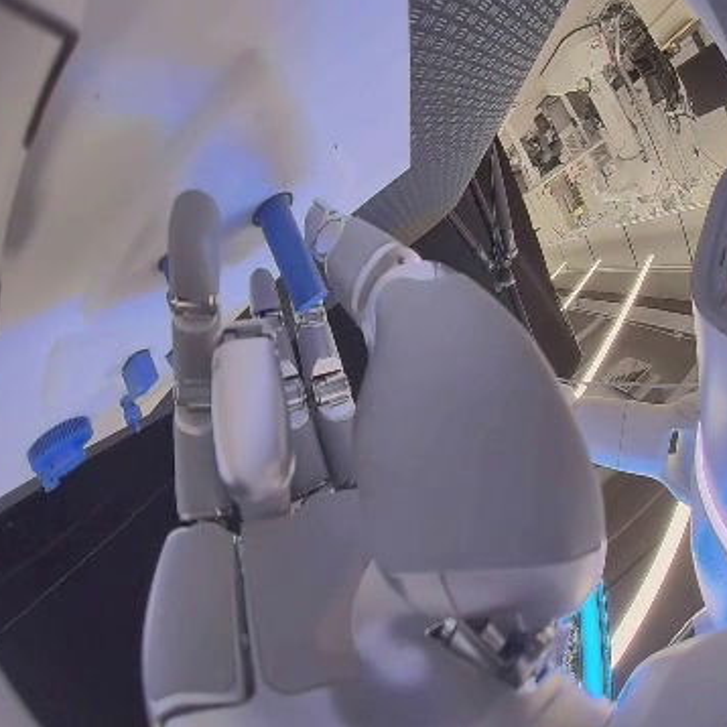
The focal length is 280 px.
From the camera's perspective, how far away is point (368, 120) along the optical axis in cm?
11.1

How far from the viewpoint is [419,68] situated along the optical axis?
9.6 cm

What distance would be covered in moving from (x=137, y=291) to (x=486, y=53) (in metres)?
0.20

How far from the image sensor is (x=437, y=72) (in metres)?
0.10

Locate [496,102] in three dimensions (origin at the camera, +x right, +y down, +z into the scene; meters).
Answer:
(0.103, -0.162, 0.158)

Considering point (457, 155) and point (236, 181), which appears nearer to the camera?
point (236, 181)

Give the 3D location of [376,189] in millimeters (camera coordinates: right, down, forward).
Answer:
(9, -110, 199)

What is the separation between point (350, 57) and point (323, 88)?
0.01 meters

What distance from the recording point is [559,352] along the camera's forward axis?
1250 millimetres

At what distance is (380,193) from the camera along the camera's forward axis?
21.5 cm

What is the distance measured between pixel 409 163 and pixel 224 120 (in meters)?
0.16

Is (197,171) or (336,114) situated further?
(336,114)

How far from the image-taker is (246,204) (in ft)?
0.34

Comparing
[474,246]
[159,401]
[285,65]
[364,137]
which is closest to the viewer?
[285,65]

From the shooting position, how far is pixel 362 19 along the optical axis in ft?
0.19

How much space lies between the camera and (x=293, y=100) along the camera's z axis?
0.244 ft

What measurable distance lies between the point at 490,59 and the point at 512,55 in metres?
0.02

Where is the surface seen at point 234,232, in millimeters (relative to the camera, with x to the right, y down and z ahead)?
(-61, -48, 115)

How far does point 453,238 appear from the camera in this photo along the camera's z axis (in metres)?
0.63

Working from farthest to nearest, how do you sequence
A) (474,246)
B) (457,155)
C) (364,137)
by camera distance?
(474,246) > (457,155) > (364,137)

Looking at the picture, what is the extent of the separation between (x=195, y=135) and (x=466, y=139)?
9.04 inches

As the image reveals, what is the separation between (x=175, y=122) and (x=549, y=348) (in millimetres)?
1555

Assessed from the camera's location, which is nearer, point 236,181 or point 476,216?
point 236,181
